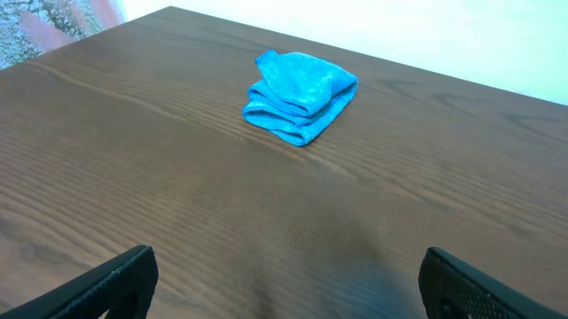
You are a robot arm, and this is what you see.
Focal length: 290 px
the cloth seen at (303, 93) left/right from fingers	Right: 22 mm
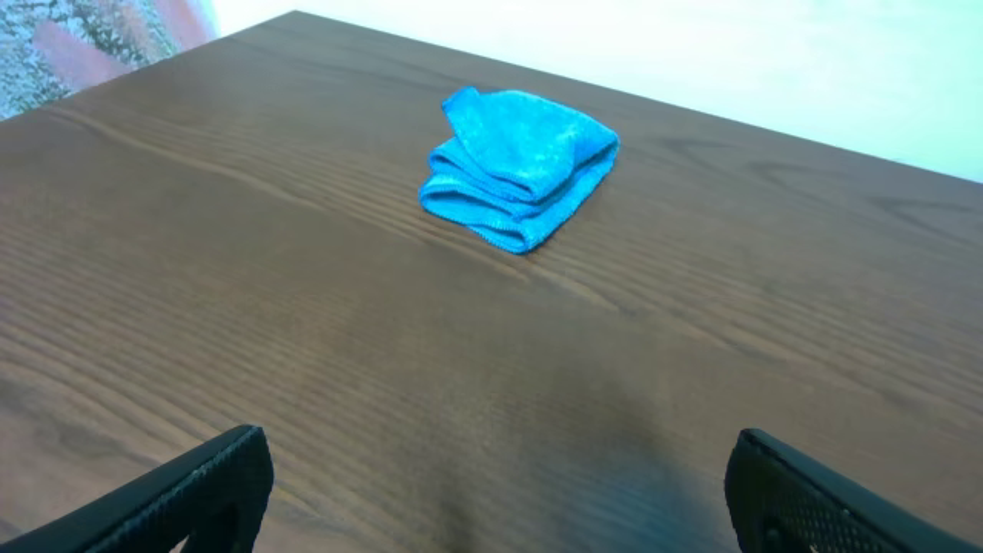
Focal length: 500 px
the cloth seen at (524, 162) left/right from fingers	Right: 22 mm
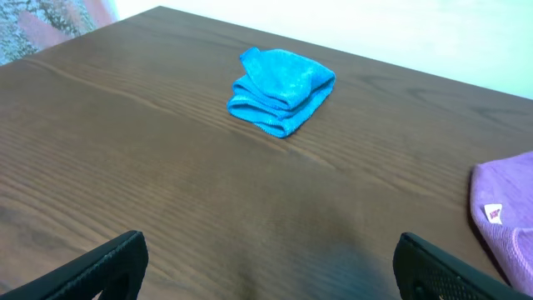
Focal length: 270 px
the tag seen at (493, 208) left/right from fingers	Right: 244 mm
